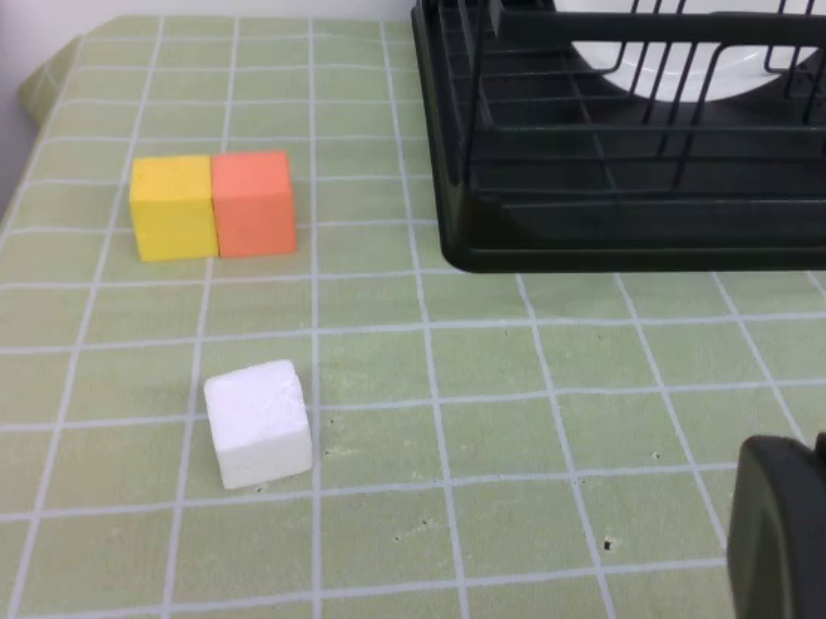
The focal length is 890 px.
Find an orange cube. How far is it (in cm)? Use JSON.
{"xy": [251, 192], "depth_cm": 41.5}
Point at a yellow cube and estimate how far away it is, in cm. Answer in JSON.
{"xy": [170, 195], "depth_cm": 40.9}
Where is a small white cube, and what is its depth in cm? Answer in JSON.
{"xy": [256, 403], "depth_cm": 32.4}
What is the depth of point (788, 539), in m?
0.087
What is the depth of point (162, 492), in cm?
32.9
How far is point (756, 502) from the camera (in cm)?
10.3
